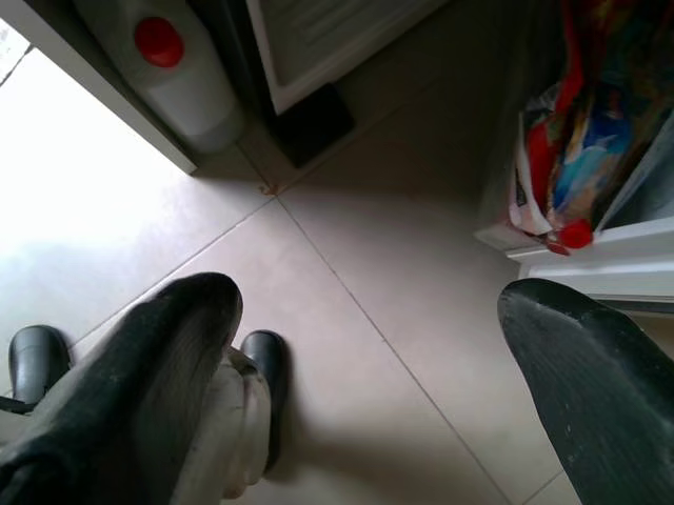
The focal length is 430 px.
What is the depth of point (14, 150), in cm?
65.9
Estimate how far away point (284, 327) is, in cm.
64.4
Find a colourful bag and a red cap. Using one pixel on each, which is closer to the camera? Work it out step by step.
Colourful bag: at (601, 117), depth ≈ 36.1 cm
Red cap: at (173, 63), depth ≈ 44.2 cm
Depths: 36.1 < 44.2
Closer: colourful bag
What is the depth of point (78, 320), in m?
0.641
